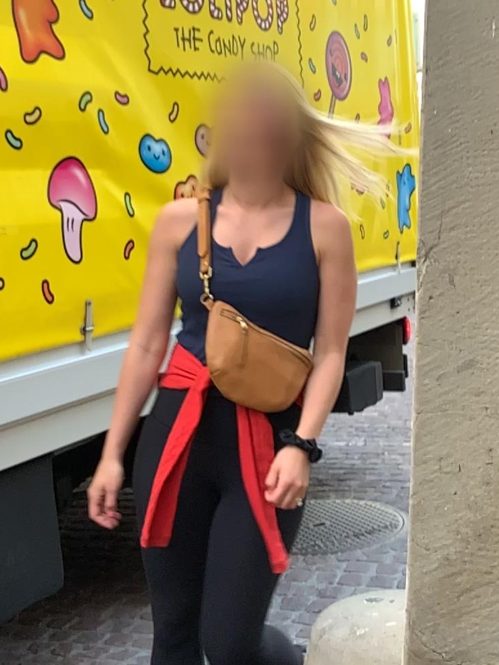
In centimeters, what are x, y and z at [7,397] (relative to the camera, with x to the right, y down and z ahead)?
(-59, 16, 271)

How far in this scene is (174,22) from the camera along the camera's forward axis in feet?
10.9

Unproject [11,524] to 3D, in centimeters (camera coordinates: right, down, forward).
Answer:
(-59, 48, 279)

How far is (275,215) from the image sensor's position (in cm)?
214

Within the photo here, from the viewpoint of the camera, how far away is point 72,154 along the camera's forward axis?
2.92 m

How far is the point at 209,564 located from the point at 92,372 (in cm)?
104

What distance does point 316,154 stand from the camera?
2.14 meters

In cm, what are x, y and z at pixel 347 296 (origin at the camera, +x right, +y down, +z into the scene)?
(20, -7, 218)

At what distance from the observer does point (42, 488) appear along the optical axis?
9.54ft

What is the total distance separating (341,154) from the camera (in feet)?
7.15

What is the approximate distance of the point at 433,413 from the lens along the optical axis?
3.76 feet

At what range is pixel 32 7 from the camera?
2767 millimetres

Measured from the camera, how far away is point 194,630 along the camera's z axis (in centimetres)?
221
